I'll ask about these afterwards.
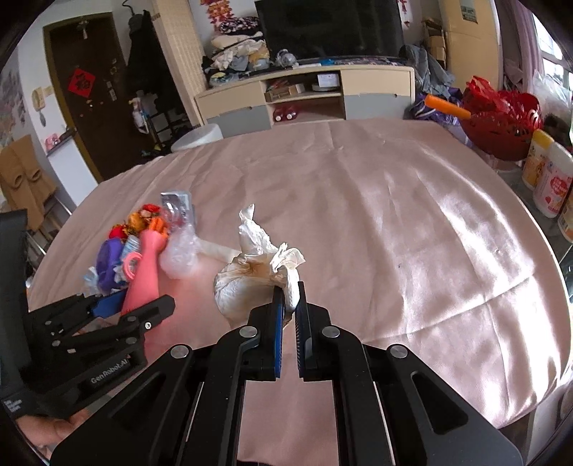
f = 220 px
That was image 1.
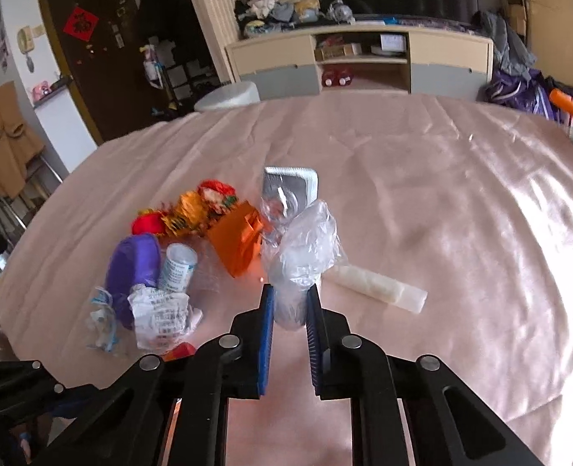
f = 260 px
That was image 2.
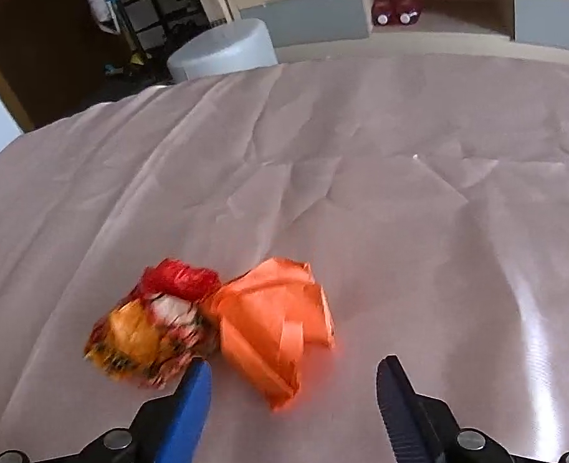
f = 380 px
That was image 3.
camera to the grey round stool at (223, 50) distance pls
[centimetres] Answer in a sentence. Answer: The grey round stool at (223, 50) lies at roughly 98.9 centimetres from the camera.
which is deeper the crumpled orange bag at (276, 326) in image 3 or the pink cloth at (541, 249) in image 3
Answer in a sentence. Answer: Seen from the camera, of the crumpled orange bag at (276, 326) in image 3 and the pink cloth at (541, 249) in image 3 the further one is the pink cloth.
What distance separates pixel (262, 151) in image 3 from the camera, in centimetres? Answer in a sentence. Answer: The depth at pixel (262, 151) in image 3 is 24.8 centimetres.
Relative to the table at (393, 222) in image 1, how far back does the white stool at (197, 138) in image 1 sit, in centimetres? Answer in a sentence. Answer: The extra depth of the white stool at (197, 138) in image 1 over the table at (393, 222) in image 1 is 92.6 centimetres.
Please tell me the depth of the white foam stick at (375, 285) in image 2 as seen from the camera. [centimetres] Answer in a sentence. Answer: From where the picture was taken, the white foam stick at (375, 285) in image 2 is about 14.7 centimetres away.
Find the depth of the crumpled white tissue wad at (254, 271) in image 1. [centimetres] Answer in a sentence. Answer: The z-distance from the camera to the crumpled white tissue wad at (254, 271) in image 1 is 12.1 centimetres.
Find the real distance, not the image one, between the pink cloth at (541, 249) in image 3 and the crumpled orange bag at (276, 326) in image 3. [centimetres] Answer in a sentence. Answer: Measured in 3D, the distance from the pink cloth at (541, 249) in image 3 to the crumpled orange bag at (276, 326) in image 3 is 12.3 centimetres.
